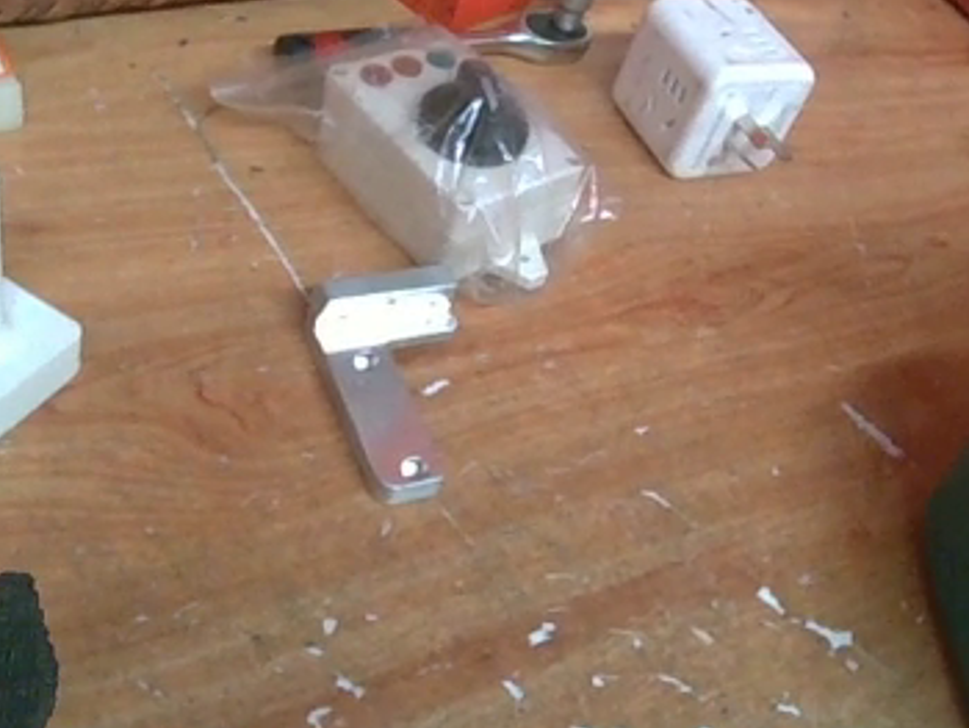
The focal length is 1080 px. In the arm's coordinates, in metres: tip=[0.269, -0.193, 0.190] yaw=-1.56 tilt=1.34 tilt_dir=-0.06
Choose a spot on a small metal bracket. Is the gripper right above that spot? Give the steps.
Small metal bracket: pixel (377, 377)
Going straight down, the gripper lands: below the picture
Gap right in the picture ≈ -0.011 m
Gap up in the picture ≈ 0.173 m
Picture right, in the arm's axes = (cos(yaw), sin(yaw)) = (cos(-1.56), sin(-1.56)) = (0.011, -1.000)
Picture up, in the arm's axes = (-sin(yaw), cos(yaw)) = (1.000, 0.011)
Move = gap right × picture right + gap up × picture up = -0.011 × (0.011, -1.000) + 0.173 × (1.000, 0.011) = (0.173, 0.013) m
Target = tip + move = (0.269, -0.193) + (0.173, 0.013) = (0.442, -0.180) m
Length of the move = √(0.173² + 0.013²) = 0.173 m
Lined up (within 0.02 m)? 0.173 ≥ 0.02, so no
